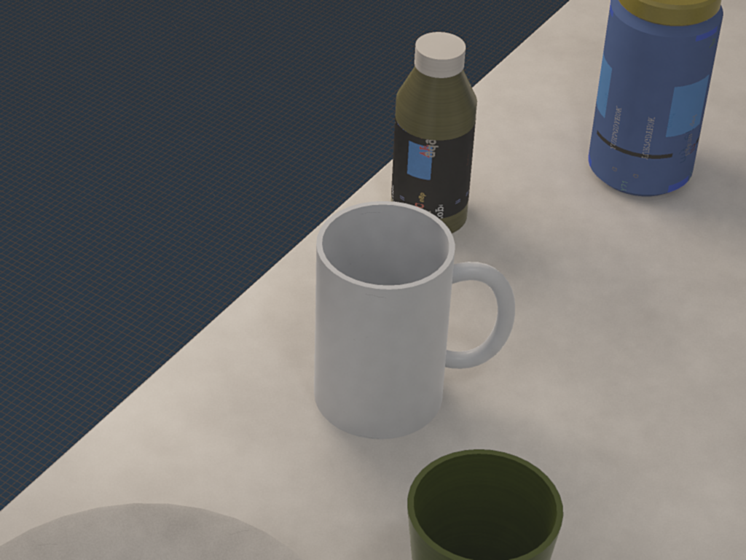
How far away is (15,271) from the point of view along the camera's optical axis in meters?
2.419

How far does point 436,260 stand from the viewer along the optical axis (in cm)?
93.7

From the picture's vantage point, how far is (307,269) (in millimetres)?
1060

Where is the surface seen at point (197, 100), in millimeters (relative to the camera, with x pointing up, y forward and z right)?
(288, 2753, -282)

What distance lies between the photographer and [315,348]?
0.946 metres

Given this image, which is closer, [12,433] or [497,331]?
[497,331]

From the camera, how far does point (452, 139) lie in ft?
3.412

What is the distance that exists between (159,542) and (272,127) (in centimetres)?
186.8

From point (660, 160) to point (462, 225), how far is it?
0.443 feet

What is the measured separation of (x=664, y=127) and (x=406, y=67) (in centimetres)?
178.6

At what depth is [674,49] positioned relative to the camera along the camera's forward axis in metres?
1.046

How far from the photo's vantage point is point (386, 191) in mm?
1122

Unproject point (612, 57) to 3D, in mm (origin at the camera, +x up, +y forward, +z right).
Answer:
(140, 1075, 151)

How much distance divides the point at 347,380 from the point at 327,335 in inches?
1.09

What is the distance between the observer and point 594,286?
1057 mm

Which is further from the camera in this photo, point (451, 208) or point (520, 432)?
point (451, 208)

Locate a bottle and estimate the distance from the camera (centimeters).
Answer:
(436, 131), 103.4 centimeters

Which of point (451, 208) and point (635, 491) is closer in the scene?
point (635, 491)
